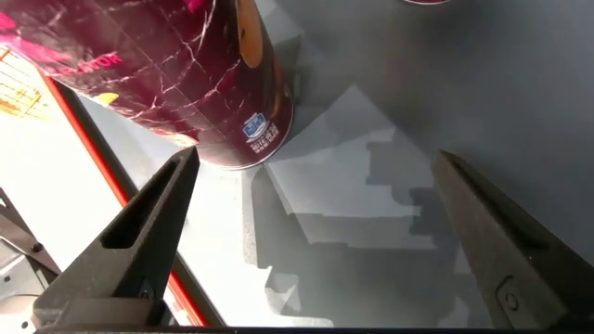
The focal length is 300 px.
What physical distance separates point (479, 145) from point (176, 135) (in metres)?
0.16

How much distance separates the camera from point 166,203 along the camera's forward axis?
91 millimetres

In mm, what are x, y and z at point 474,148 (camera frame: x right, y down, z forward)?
(104, -10, 176)

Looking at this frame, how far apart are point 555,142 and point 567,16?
0.08m

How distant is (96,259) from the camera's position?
0.07 m

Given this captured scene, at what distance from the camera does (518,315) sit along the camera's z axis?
7.6 cm

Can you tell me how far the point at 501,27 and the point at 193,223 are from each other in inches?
8.90

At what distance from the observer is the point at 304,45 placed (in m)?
0.20

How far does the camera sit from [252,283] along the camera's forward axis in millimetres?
167

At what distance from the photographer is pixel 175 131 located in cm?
11.3

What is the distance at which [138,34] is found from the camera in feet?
0.22

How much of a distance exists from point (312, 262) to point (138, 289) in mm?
107

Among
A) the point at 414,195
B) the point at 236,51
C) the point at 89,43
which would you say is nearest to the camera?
the point at 89,43

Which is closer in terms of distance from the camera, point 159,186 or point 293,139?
point 159,186

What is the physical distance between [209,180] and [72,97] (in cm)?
11.4

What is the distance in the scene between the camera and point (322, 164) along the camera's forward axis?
0.588ft

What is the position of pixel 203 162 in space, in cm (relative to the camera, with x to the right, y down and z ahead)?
(-5.6, -0.2, 18.3)

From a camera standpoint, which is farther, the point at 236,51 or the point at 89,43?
the point at 236,51

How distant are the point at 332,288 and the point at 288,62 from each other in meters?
0.14

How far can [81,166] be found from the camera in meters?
0.19

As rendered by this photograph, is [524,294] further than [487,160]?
No

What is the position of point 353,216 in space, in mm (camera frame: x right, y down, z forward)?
(32, 28, 171)

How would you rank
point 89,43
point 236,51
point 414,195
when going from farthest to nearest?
point 414,195, point 236,51, point 89,43
